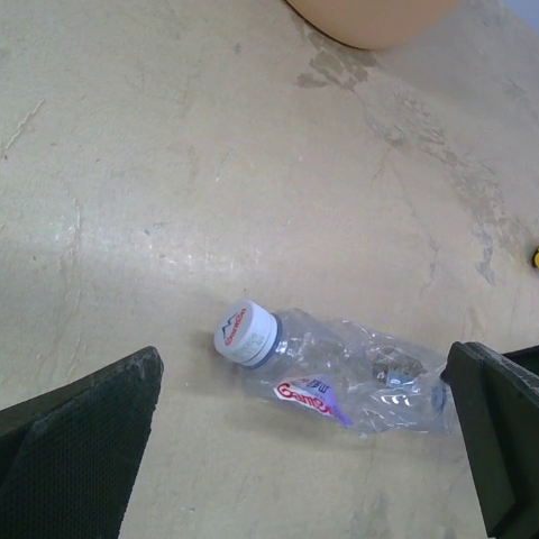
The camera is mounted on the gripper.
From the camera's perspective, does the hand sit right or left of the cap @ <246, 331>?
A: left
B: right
B
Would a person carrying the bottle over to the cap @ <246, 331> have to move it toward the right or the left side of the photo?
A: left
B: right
A
